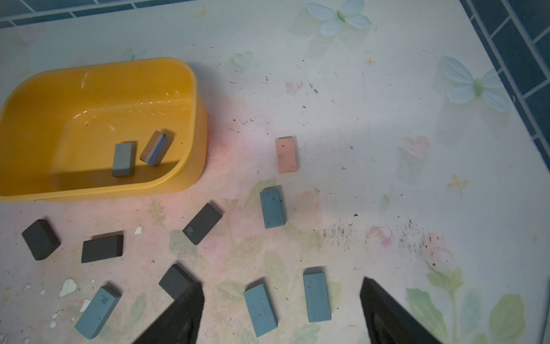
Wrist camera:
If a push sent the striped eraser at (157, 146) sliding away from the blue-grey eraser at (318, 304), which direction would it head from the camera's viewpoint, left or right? Left.
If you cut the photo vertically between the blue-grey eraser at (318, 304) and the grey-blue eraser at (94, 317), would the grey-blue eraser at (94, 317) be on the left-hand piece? Yes.
